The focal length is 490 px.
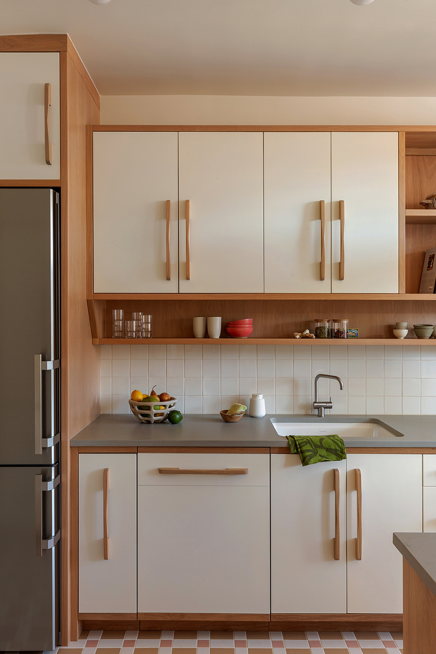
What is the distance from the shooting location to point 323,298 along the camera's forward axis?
2514 millimetres

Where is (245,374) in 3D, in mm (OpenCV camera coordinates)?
(157, 270, 2812)

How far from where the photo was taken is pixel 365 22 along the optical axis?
2015 mm

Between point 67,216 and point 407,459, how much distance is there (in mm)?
1858

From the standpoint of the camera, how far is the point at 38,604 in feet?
6.84

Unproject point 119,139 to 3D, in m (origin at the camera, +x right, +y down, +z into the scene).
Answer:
(-0.50, -0.95, 2.45)

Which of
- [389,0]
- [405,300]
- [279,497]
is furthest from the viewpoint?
[405,300]

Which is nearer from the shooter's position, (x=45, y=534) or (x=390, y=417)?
(x=45, y=534)

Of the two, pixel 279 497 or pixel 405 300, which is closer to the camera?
pixel 279 497

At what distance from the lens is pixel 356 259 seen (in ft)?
8.23

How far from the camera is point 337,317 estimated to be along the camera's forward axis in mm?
2816

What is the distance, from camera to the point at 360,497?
2214 mm

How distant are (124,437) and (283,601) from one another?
39.8 inches

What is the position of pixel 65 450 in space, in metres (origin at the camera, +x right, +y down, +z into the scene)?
(-0.66, 0.54, 2.13)

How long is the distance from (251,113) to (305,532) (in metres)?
2.19

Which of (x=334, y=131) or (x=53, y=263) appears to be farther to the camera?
(x=334, y=131)

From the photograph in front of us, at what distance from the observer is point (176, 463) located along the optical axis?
2.22m

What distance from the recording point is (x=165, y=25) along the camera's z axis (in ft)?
6.63

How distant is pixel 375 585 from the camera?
2.24 m

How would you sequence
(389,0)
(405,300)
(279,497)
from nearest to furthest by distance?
(389,0)
(279,497)
(405,300)

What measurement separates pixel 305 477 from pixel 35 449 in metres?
1.17

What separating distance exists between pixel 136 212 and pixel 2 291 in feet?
2.55

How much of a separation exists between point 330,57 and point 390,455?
1864 millimetres
